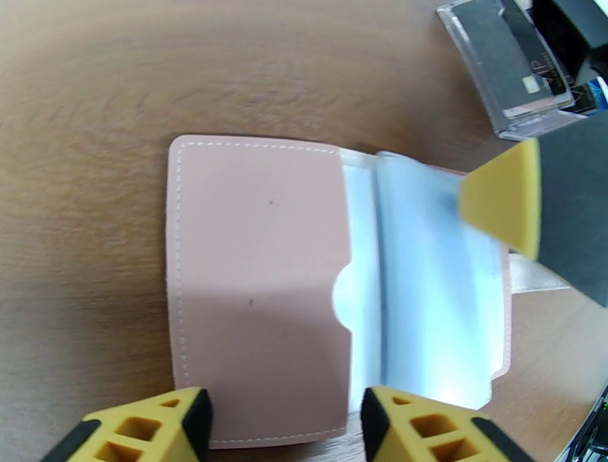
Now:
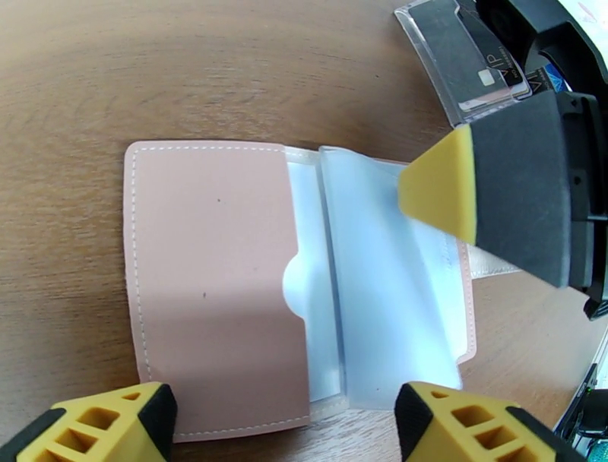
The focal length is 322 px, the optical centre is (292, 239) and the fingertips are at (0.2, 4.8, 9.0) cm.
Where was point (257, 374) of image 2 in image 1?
[298, 385]
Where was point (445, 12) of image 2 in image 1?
[489, 13]
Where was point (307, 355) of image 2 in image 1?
[351, 368]
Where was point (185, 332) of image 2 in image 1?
[228, 338]
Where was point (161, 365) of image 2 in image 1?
[199, 370]
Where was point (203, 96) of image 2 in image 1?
[243, 94]
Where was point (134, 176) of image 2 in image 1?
[179, 172]
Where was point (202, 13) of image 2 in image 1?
[239, 3]
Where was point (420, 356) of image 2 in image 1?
[459, 372]
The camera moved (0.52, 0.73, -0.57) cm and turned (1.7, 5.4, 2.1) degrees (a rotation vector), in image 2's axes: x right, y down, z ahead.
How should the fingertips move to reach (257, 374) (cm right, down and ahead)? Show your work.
Same point in image 1: (298, 385)
Lens distortion: too large to triangulate
Estimated depth: about 10.4 cm
Right of the camera: about -1.2 cm
Down from the camera: about 4.7 cm
Offset = (right, down, depth) - fingertips = (-1.2, 4.7, 10.4) - (0.2, 4.8, 9.0) = (-1.4, -0.1, 1.4) cm
Would closing now pinch that exact spot? maybe
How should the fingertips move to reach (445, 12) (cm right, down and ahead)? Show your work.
Same point in image 1: (489, 13)
Lens distortion: too large to triangulate
Estimated depth: about 15.4 cm
Right of the camera: about 10.5 cm
Down from the camera: about -15.5 cm
Offset = (right, down, depth) - fingertips = (10.5, -15.5, 15.4) - (0.2, 4.8, 9.0) = (10.3, -20.3, 6.4) cm
Would closing now pinch that exact spot? no
